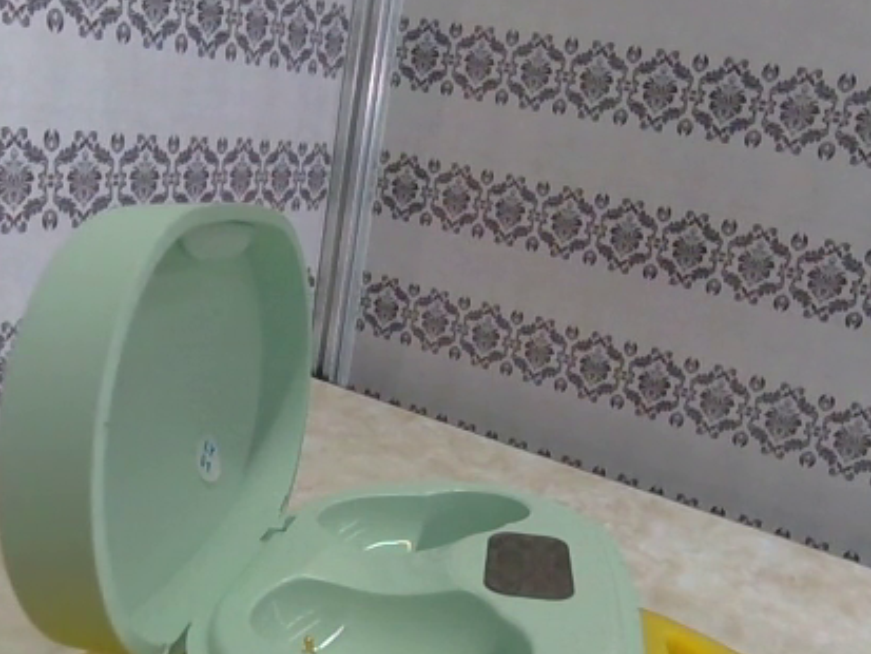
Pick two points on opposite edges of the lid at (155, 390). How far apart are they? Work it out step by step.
Physical size ≈ 3.7 cm
Edge pixels: (118, 652), (182, 205)
Size in pixels = sqrt((182 - 118)^2 + (652 - 205)^2) = 452 px
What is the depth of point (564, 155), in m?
0.798
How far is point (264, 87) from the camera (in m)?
0.755
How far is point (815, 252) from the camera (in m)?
0.714
